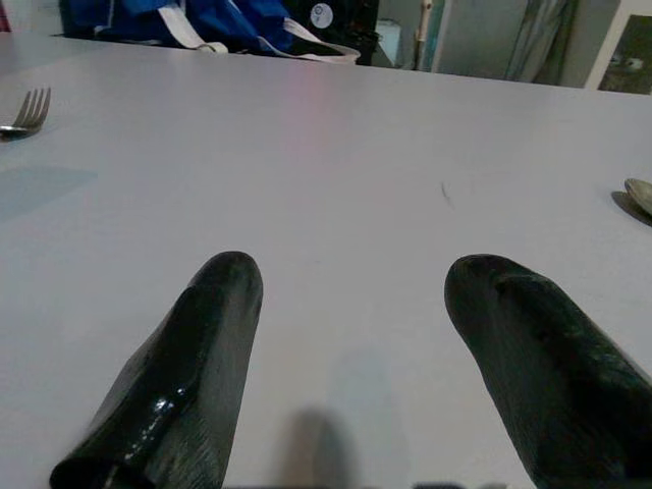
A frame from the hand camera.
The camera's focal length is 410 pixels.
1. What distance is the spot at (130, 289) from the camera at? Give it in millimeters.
Around 170 millimeters.
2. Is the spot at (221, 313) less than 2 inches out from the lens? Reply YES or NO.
NO.
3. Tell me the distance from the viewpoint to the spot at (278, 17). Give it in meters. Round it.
Around 0.79 meters.
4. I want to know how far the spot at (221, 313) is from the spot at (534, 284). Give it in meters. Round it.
Around 0.06 meters.
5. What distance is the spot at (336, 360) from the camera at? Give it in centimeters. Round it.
Around 15 centimeters.
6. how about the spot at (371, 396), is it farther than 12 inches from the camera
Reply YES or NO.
NO.
